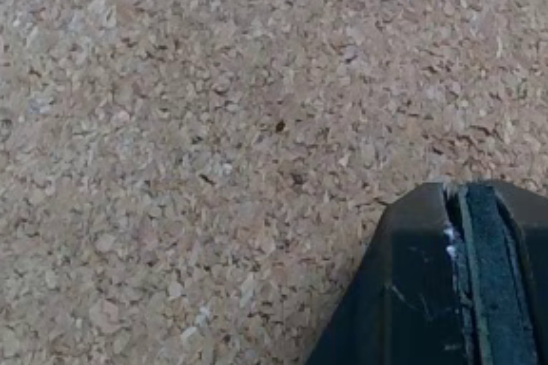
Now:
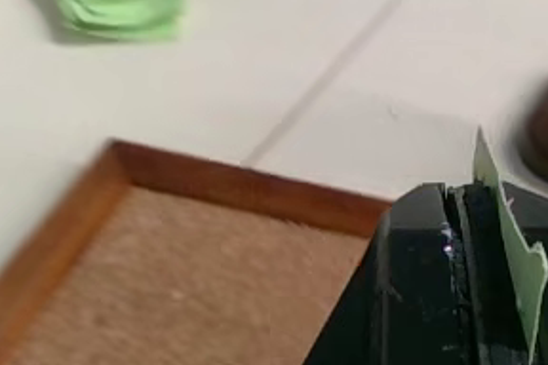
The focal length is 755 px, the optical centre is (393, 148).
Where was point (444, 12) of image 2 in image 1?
out of view
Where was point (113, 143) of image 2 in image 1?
out of view
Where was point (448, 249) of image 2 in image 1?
on the gripper
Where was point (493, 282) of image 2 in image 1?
on the gripper
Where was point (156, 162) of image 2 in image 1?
out of view
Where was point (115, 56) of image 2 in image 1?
out of view
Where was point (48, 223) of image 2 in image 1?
out of view
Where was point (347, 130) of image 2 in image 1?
out of view
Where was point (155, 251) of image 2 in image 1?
out of view
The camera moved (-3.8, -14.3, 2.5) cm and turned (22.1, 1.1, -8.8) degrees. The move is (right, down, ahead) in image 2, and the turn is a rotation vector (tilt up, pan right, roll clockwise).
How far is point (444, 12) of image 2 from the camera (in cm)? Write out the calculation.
Match in image 1: out of view, so can't triangulate
Depth by eye ≈ 40.4 cm
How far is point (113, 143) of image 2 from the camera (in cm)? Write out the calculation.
Match in image 1: out of view, so can't triangulate
Depth by eye ≈ 27.5 cm
